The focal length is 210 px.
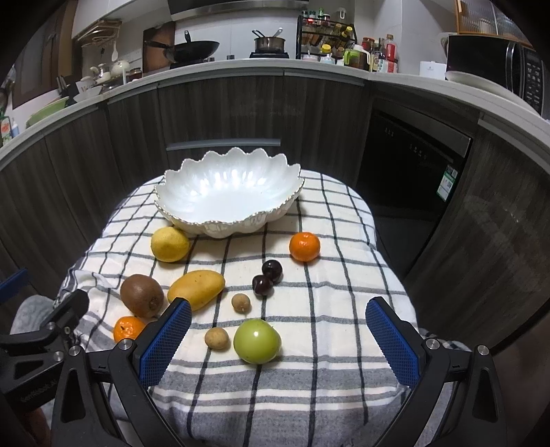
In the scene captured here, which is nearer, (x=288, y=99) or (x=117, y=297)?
(x=117, y=297)

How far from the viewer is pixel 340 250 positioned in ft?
1.11

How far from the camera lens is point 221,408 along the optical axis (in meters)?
0.16

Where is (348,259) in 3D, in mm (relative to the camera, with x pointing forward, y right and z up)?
(323, 112, -35)

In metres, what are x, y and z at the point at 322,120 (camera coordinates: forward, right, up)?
(0.839, 0.202, 0.529)

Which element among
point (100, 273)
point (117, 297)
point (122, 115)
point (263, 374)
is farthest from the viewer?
point (122, 115)

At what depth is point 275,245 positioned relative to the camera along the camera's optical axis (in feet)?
1.13

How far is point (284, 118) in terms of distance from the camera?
0.84 m

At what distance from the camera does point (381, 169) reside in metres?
0.75

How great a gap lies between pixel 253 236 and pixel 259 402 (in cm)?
25.7

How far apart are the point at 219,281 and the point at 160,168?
1.02m

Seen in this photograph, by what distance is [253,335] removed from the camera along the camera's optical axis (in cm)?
18.5

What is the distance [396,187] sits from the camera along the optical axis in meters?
0.64

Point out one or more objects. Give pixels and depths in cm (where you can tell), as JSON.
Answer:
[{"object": "dishwasher", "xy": [412, 161], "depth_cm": 52.5}, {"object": "white scalloped bowl", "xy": [226, 196], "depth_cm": 44.3}, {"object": "kiwi", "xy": [141, 295], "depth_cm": 20.6}, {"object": "pot", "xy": [270, 44]}, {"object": "mango", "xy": [196, 289], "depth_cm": 23.6}, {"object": "green fruit", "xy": [256, 341], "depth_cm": 18.1}]

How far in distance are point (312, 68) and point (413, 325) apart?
926 millimetres

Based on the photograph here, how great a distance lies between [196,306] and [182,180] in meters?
0.30

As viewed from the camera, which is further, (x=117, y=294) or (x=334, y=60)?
(x=334, y=60)

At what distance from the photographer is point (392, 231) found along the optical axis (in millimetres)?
690
